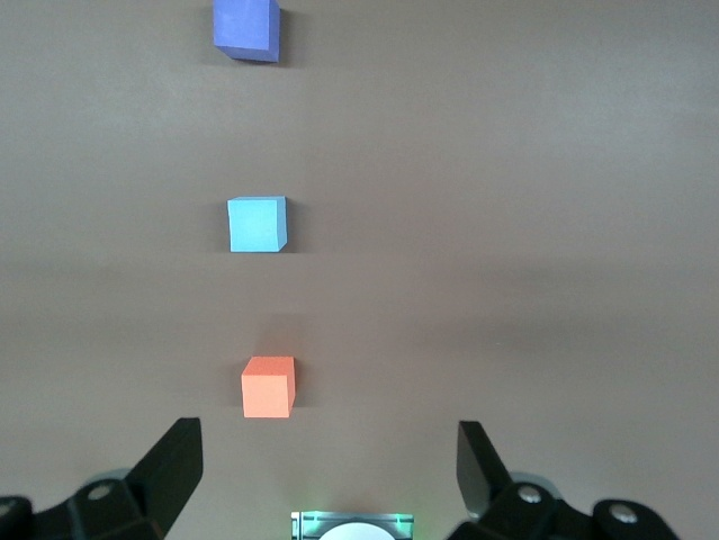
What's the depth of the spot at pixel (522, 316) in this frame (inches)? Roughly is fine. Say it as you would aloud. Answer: twenty-four inches
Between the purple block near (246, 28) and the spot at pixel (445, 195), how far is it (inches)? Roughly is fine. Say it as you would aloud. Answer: twelve inches
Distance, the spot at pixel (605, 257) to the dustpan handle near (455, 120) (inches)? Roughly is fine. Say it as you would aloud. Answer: no dustpan handle visible
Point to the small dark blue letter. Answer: can't see any small dark blue letter
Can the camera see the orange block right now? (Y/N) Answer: Y
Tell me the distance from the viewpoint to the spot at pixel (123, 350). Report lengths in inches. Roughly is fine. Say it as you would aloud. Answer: twenty-five inches
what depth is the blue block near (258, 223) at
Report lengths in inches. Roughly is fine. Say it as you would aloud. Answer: twenty inches
